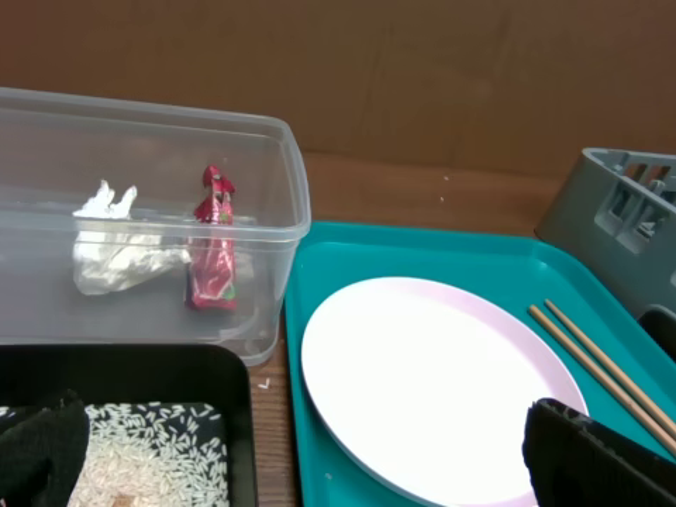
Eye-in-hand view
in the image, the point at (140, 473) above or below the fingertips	below
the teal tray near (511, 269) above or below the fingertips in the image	above
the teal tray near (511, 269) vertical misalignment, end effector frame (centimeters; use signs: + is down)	+13.8
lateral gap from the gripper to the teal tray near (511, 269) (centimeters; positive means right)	+19.9
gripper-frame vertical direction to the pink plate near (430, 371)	down
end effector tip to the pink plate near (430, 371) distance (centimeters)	24.1
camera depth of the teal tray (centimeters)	44.7
